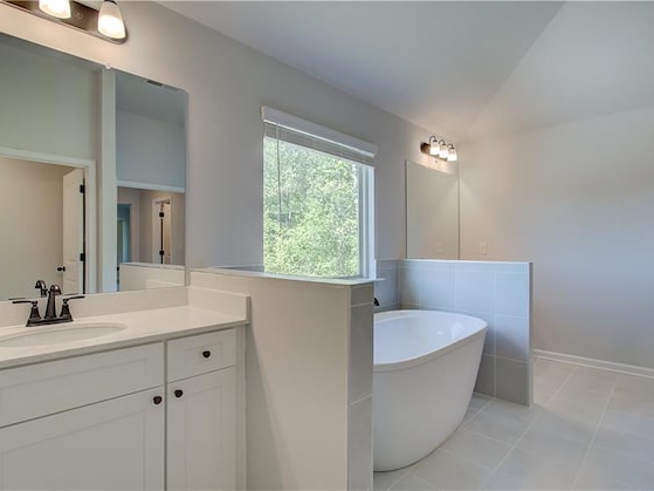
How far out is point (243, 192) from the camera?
211 cm

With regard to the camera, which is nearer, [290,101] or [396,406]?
[396,406]

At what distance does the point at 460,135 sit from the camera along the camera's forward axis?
3.90 meters

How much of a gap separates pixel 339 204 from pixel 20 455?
2.26m

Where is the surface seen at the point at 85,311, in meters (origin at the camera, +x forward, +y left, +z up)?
(1.59, 1.04, -0.28)

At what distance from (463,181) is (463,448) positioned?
2.85 meters

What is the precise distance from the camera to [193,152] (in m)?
1.91

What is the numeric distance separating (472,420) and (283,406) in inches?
59.4

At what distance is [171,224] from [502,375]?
8.04 ft

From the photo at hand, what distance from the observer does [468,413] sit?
241cm

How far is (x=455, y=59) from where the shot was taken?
2646 mm

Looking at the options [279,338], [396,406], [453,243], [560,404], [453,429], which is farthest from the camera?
[453,243]

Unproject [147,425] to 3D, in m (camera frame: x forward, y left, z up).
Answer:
(1.31, 0.64, -0.65)

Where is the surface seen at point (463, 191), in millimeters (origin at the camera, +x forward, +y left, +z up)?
(4022, -1543, 604)

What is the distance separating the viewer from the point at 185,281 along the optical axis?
1895mm

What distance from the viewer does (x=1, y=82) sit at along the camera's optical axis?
1432 millimetres

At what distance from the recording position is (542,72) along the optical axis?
2.91m

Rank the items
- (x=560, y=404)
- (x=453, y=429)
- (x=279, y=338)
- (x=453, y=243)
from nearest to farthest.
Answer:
1. (x=279, y=338)
2. (x=453, y=429)
3. (x=560, y=404)
4. (x=453, y=243)

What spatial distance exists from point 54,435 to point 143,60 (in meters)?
1.60

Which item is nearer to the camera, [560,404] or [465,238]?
[560,404]

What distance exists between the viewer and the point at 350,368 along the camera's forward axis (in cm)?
119

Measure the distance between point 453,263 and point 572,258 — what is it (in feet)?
4.43

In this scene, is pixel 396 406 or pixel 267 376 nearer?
pixel 267 376
